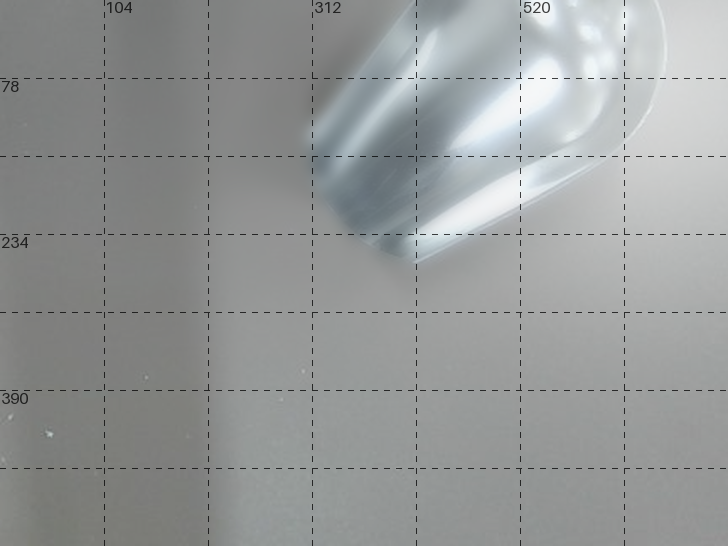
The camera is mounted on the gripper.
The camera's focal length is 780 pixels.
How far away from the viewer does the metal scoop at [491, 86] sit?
Close to 31.4 cm.

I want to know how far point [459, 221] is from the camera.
33.0 cm from the camera.

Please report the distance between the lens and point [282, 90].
The camera is 33.3 cm from point [282, 90].

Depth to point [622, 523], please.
Roughly 37.2 cm from the viewpoint.

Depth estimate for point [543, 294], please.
35.4 cm or so.

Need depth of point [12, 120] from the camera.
Depth: 32.6 cm.

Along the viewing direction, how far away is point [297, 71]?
That's 33.2 cm.

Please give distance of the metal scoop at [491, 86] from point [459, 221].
~5.7 cm

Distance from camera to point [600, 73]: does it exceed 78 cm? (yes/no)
No.

